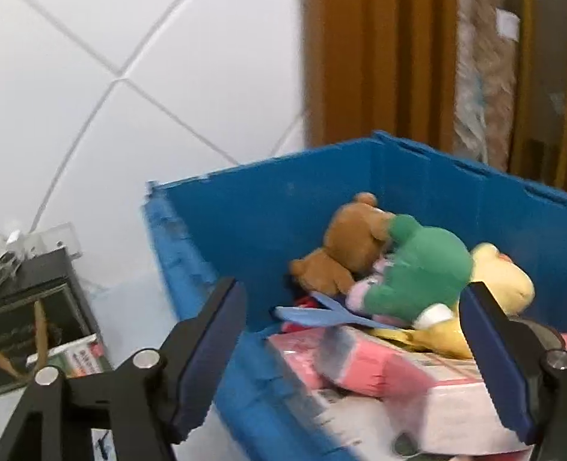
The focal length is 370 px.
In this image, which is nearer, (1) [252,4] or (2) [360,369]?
(2) [360,369]

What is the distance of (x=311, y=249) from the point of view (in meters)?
0.63

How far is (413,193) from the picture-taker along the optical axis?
0.56 metres

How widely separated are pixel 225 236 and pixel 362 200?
9.17 inches

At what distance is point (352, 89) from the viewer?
81.2 cm

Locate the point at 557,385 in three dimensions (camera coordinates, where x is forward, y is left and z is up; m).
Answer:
(0.060, -0.057, -0.037)

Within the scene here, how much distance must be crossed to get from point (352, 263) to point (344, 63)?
489 mm

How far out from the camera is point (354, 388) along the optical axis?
29.3 cm

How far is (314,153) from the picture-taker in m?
0.58

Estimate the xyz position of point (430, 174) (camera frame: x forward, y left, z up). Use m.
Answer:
(0.524, -0.220, 0.082)

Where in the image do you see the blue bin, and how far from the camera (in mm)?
[561, 215], 346 mm

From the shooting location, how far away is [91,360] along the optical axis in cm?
51.8

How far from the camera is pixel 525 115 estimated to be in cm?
116.1

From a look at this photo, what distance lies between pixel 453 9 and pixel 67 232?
1131 mm

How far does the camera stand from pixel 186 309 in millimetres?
276

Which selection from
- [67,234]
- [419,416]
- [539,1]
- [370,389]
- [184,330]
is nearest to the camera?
[184,330]

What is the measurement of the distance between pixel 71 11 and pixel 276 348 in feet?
2.24

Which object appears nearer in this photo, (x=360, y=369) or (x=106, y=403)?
(x=106, y=403)
